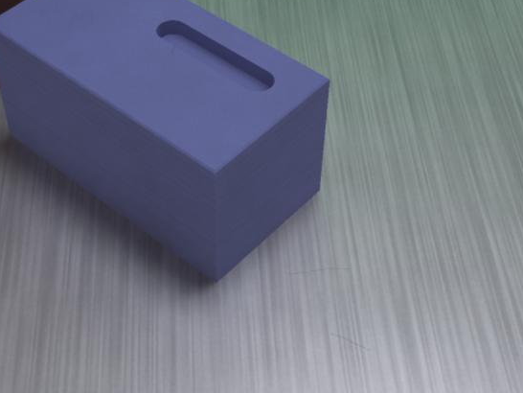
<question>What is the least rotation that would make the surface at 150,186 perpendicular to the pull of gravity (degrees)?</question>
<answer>90</answer>
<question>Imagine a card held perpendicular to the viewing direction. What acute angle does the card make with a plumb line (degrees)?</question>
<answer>48</answer>
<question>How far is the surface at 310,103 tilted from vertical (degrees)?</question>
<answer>0</answer>
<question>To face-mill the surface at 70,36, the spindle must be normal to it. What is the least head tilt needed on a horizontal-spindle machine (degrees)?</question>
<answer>90</answer>
